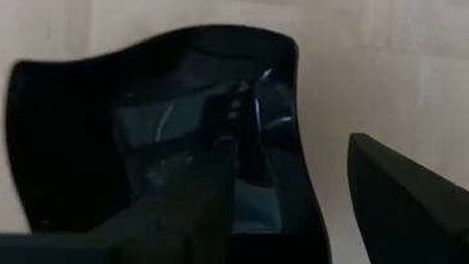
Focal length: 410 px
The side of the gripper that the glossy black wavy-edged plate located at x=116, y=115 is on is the left.
